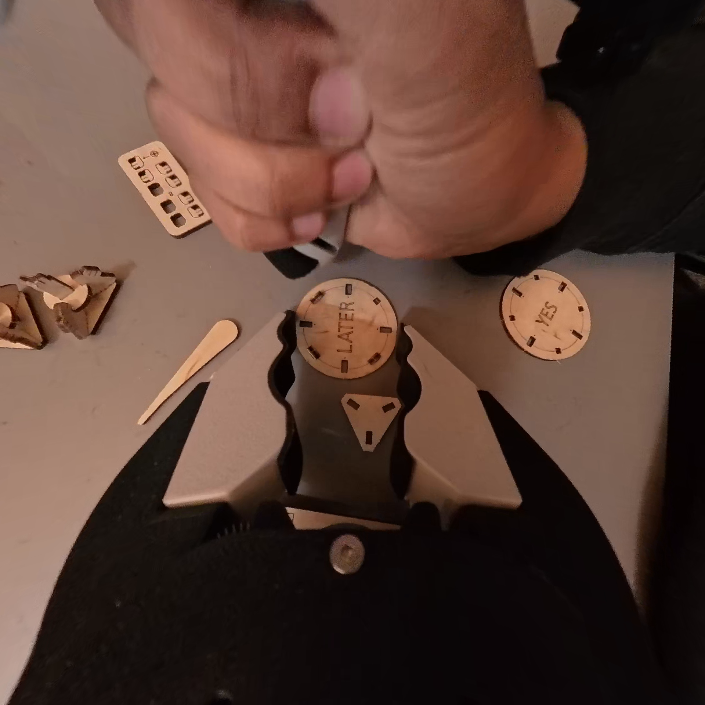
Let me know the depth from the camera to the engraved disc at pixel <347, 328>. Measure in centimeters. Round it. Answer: 15 centimeters or so.
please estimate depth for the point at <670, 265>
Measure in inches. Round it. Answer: I'd estimate 7 inches.
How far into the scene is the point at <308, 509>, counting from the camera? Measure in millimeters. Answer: Looks like 135 millimeters.
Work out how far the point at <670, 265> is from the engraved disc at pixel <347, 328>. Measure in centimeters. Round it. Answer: Approximately 21 centimeters.
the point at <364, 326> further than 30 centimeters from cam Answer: no
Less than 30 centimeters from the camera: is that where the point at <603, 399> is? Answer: yes
